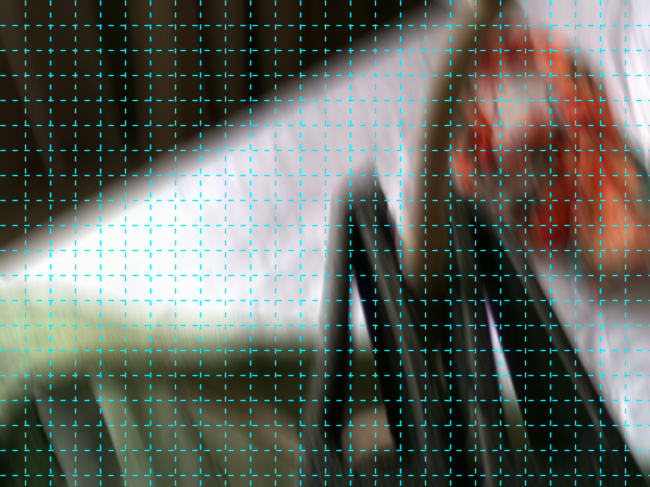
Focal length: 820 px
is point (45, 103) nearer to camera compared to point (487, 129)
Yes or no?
no

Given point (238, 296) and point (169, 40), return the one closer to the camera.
point (238, 296)

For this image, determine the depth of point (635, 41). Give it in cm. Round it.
111

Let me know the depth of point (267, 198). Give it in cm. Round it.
114

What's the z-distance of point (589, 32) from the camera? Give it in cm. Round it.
118

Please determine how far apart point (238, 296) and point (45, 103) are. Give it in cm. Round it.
113

